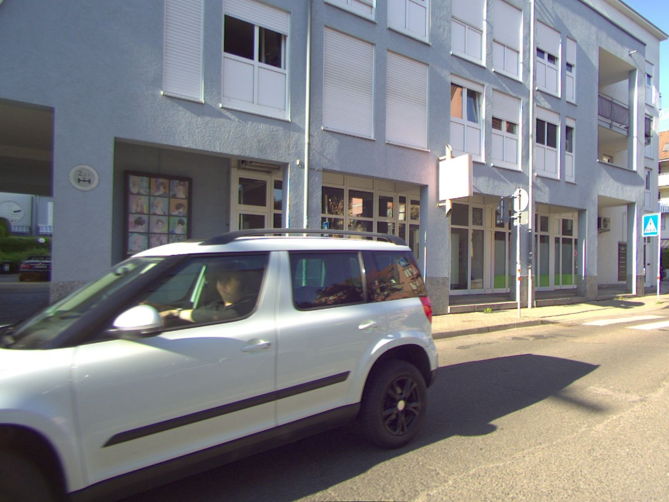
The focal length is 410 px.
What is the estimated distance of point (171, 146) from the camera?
7726 millimetres

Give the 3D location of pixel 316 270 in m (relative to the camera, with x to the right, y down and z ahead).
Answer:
(-0.13, 0.14, 3.10)

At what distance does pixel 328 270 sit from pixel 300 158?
6246 millimetres

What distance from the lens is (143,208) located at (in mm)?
8932

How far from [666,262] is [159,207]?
45.0 metres

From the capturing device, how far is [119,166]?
8812 millimetres

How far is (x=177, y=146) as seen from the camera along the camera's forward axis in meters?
7.78

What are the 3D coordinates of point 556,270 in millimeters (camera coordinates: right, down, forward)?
(9610, 781, 17163)

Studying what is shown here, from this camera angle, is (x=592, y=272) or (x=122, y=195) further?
(x=592, y=272)

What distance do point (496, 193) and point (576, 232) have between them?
509 centimetres

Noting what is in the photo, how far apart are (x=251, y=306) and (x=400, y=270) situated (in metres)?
1.54

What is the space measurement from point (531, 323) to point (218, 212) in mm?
8153

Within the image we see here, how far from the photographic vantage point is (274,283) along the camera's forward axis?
9.62 ft

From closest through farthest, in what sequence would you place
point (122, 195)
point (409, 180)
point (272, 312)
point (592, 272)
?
point (272, 312), point (122, 195), point (409, 180), point (592, 272)

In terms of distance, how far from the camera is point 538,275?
1598 cm

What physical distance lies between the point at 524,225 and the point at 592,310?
333 cm

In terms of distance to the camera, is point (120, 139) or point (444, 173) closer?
point (120, 139)

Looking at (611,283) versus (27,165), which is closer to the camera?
(27,165)

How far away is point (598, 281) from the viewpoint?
61.3ft

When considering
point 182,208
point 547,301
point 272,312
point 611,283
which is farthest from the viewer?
point 611,283

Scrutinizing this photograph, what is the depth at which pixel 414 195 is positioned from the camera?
41.5ft

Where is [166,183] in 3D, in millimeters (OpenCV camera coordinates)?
(-3596, -1403, 9141)

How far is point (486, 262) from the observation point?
47.2 ft
